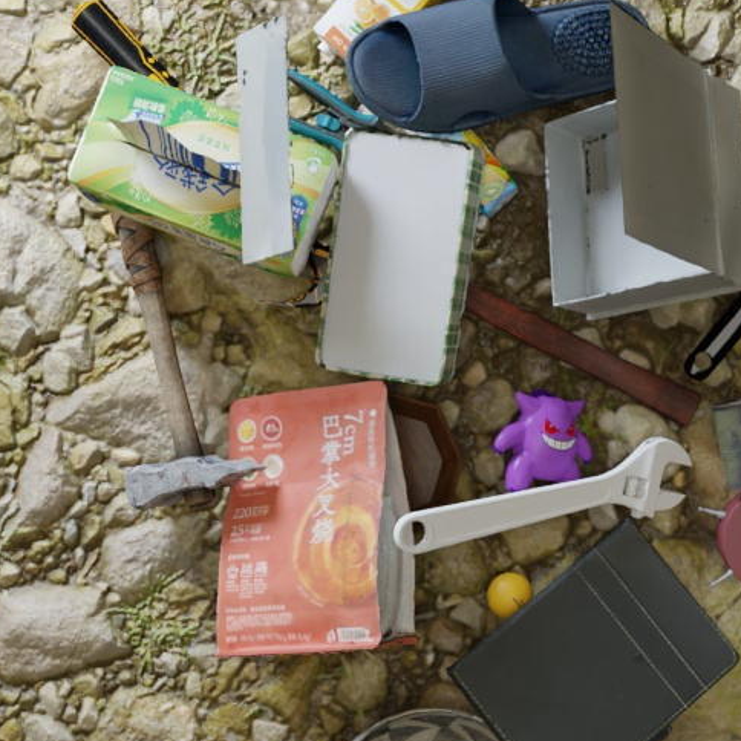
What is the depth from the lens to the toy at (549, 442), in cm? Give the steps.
Edge pixels: (492, 445), (591, 445)
Actual span across the view ≈ 8.5 cm
Span in pixels = 591 - 492 = 99 px
Focal length ≈ 1400 px
Depth = focal length * actual span / span in pixels = 1400 * 8.5 / 99 = 120.2 cm
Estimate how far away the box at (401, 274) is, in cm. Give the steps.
Edge pixels: (416, 136), (385, 380)
Actual span across the view ≈ 20.4 cm
Span in pixels = sqrt((416 - 385)^2 + (380 - 136)^2) = 246 px
Depth = focal length * actual span / span in pixels = 1400 * 20.4 / 246 = 116.1 cm
